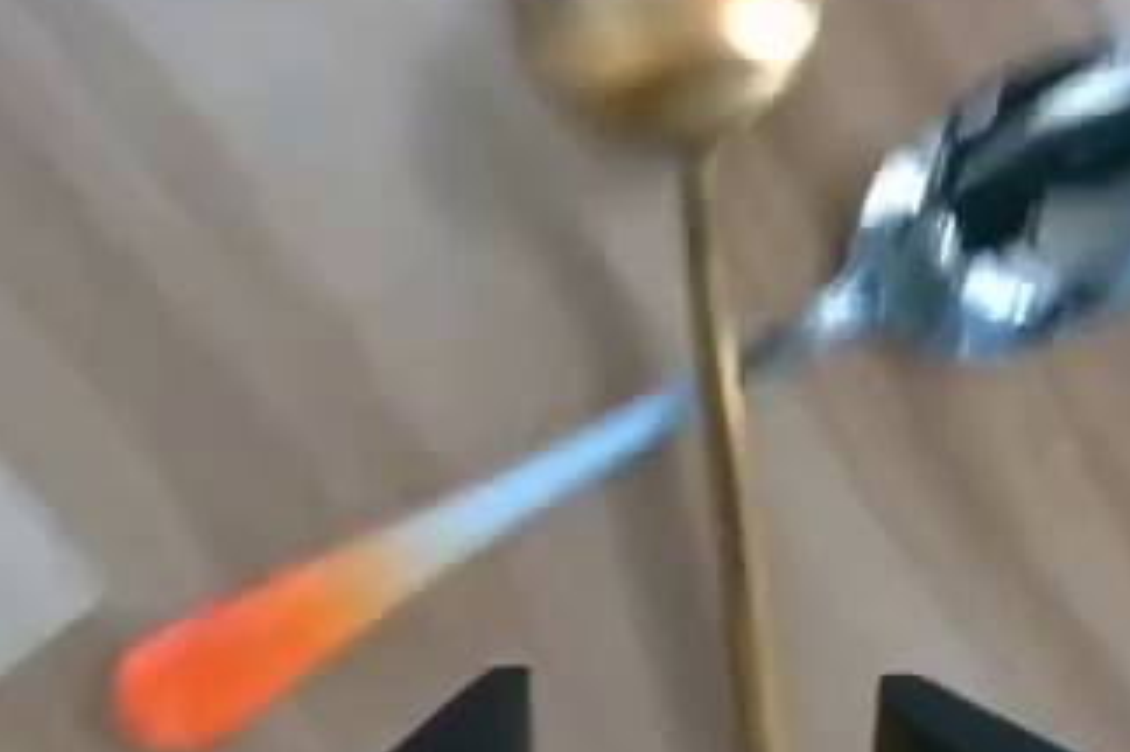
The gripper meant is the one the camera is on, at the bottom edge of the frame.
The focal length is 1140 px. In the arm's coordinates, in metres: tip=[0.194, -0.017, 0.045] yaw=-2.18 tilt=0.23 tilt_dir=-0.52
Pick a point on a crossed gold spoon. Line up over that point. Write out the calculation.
Crossed gold spoon: at (690, 176)
Going straight down, the gripper lands at: (706, 592)
Error right in the image ≈ -0.002 m
Error up in the image ≈ 0.059 m
Image right, in the arm's axes = (cos(yaw), sin(yaw)) = (cos(-2.18), sin(-2.18)) = (-0.572, -0.820)
Image up, in the arm's axes = (-sin(yaw), cos(yaw)) = (0.820, -0.572)
Move = error right · image right + error up · image up = -0.002 · (-0.572, -0.820) + 0.059 · (0.820, -0.572) = (0.050, -0.032) m
Goal = tip + move = (0.194, -0.017) + (0.050, -0.032) = (0.244, -0.049) m
Length of the move = √(0.050² + (-0.032)²) = 0.059 m
Lined up before the move (within 0.02 m)? 0.059 ≥ 0.02, so no
